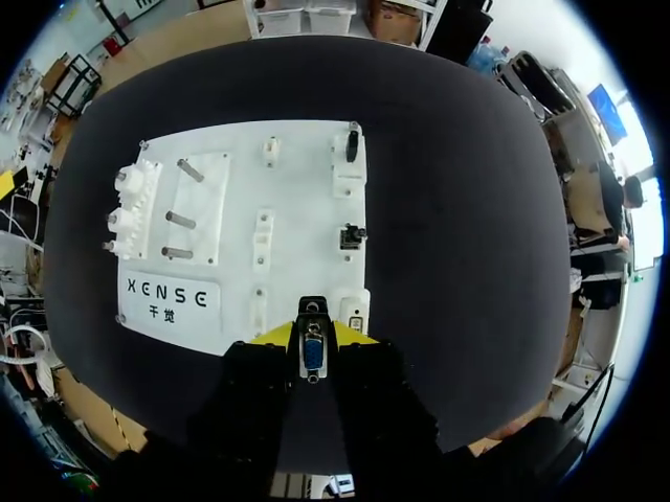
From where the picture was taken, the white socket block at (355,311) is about 0.141 meters away.
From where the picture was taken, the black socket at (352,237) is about 0.184 meters away.
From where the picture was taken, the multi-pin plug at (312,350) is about 0.094 meters away.
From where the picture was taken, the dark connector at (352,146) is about 0.168 meters away.
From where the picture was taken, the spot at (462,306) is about 0.208 meters away.
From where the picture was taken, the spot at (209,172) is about 0.202 meters away.
